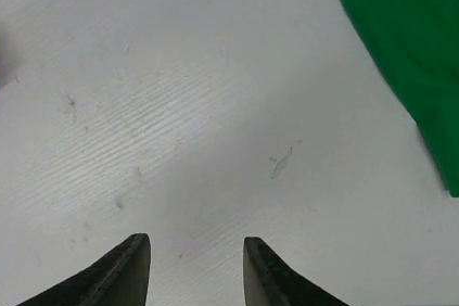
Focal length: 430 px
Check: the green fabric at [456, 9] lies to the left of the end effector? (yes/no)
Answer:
no
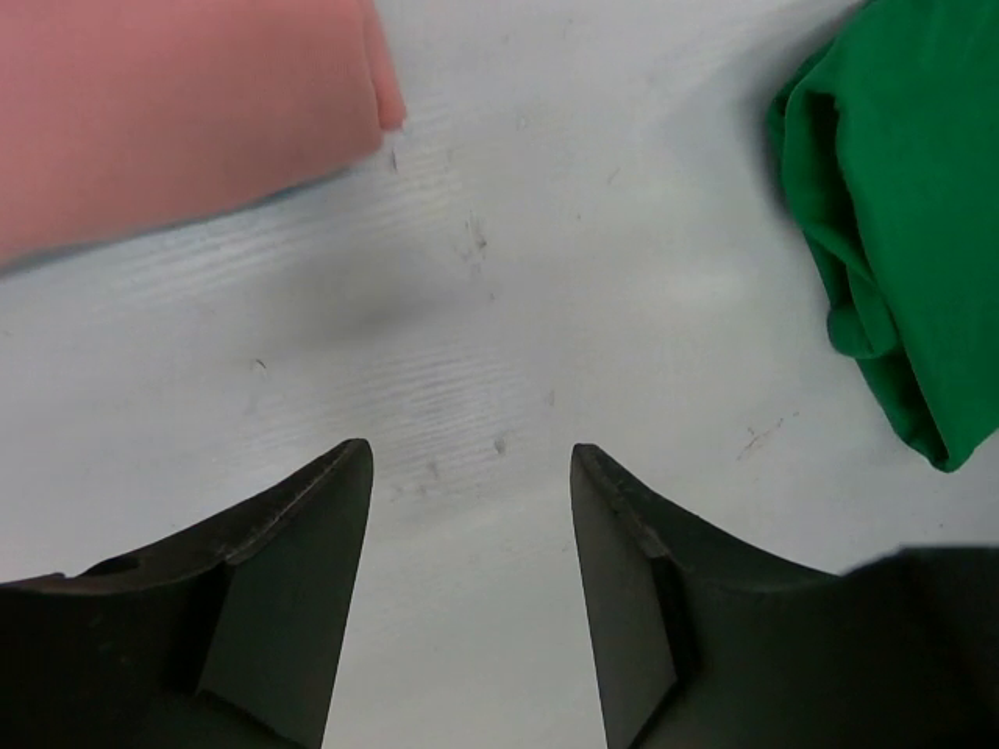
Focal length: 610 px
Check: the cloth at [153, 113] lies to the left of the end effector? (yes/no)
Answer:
yes
